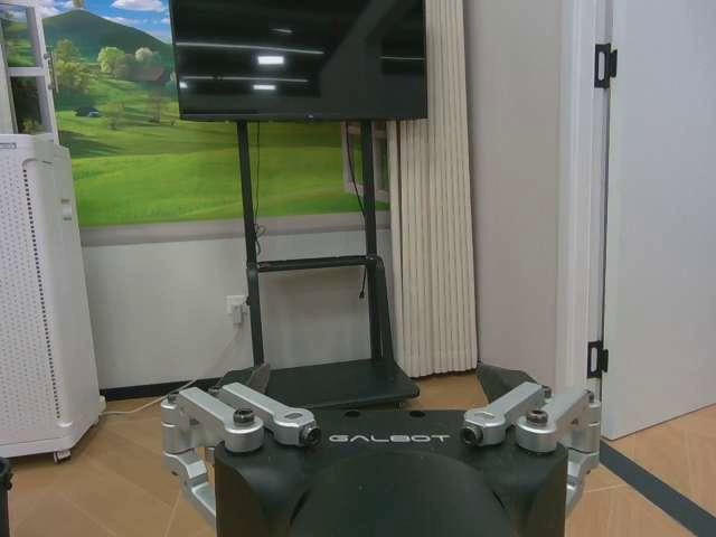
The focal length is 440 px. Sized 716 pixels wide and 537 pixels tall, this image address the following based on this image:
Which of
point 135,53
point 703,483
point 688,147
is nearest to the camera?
point 703,483

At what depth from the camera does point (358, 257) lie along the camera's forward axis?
6.104ft

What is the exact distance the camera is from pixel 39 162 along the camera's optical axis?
1325 millimetres

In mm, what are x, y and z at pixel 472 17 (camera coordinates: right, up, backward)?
(511, 1079, -1826)

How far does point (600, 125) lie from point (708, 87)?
452 millimetres

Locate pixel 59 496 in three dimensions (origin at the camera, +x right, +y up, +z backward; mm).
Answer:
(-867, -666, -1285)

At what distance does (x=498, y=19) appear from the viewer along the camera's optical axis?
1655mm

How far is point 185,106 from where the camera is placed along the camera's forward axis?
1568mm

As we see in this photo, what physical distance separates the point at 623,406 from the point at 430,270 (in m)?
0.891

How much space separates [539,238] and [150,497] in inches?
59.40

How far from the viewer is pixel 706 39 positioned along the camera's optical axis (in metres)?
1.402

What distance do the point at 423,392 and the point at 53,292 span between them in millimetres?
1432

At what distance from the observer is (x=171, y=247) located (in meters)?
1.884

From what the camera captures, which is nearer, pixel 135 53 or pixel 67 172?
pixel 67 172

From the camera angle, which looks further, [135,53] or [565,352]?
[135,53]

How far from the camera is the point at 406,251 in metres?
1.919

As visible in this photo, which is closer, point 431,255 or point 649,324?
point 649,324

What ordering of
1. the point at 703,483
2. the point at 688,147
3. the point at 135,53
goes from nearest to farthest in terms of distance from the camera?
the point at 703,483, the point at 688,147, the point at 135,53

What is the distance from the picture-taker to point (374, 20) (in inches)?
65.43

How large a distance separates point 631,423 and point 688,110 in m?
1.069

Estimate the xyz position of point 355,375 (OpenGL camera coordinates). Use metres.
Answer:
(0.015, -0.446, -1.885)

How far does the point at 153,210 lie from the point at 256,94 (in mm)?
672

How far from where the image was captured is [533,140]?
5.032ft
